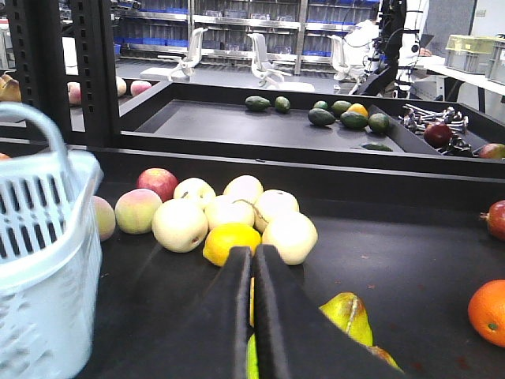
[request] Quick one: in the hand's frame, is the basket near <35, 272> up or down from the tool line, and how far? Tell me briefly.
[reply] The gripper should go 0.106 m down.
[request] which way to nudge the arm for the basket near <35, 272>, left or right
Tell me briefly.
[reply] Easy: left.
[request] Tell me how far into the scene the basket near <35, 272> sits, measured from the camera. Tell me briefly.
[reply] Around 0.302 m.
